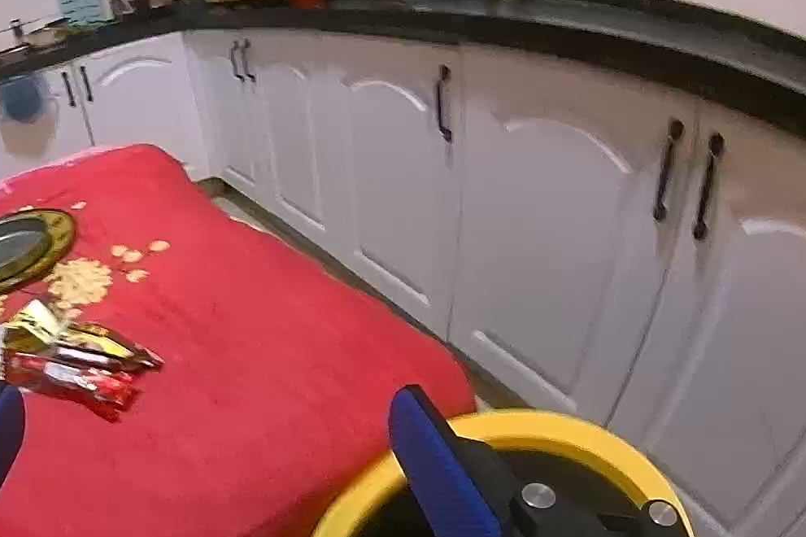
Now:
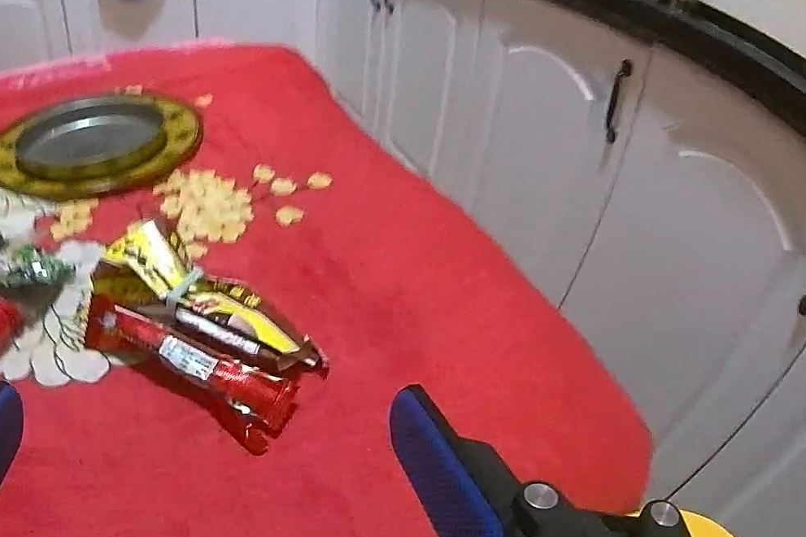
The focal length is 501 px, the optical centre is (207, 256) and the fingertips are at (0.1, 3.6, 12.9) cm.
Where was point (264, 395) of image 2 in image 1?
[116, 387]
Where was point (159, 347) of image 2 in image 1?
[47, 371]
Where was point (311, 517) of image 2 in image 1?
[153, 453]
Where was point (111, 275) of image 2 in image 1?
[15, 337]
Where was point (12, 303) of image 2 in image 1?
out of view
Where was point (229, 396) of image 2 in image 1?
[95, 392]
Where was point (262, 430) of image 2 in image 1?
[116, 408]
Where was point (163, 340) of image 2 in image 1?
[48, 366]
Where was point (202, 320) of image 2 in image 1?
[73, 350]
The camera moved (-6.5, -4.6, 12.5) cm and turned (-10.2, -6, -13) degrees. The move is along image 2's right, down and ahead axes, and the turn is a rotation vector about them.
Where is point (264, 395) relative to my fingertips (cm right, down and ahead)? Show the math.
Match in image 1: (116, 387)
Lens distortion: small
Without the rotation = (116, 387) rotated by (10.2, 6, 13) degrees = (155, 278)
Disparity in y = 278 - 395 = -117 px
Pixels from centre = 278 - 256 = 22 px
Depth = (focal length * move down - pixels from centre * move ahead) / disparity = (501 * (-4.6) - 22 * 12.5) / (-117) = (-2304.6 - 275) / (-117) = -2579.6 / (-117) = 22.0 cm
Right of the camera: about 2.6 cm
Down from the camera: about 6.4 cm
From the fingertips = (right, down, depth) - fingertips = (2.6, 6.4, 22.0) - (0.1, 3.6, 12.9) = (2.5, 2.8, 9.1) cm
If I closed now, would that point be between the fingertips? no
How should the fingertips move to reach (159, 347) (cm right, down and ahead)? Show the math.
Match in image 1: (47, 371)
Lens distortion: small
Without the rotation = (47, 371) rotated by (10.2, 6, 13) degrees = (94, 248)
Disparity in y = 248 - 347 = -99 px
Pixels from centre = 248 - 256 = -8 px
Depth = (focal length * move down - pixels from centre * move ahead) / disparity = (501 * (-4.6) - (-8) * 12.5) / (-99) = (-2304.6 - (-100)) / (-99) = -2204.6 / (-99) = 22.3 cm
Right of the camera = (x - centre x) * depth / focal length = (159 - 207) * 22.3 / 501 = -2.1 cm
Down from the camera = (y - centre y) * depth / focal length = (347 - 256) * 22.3 / 501 = 4.1 cm
From the fingertips = (right, down, depth) - fingertips = (-2.1, 4.1, 22.3) - (0.1, 3.6, 12.9) = (-2.2, 0.5, 9.4) cm
If I closed now, would that point be between the fingertips? no
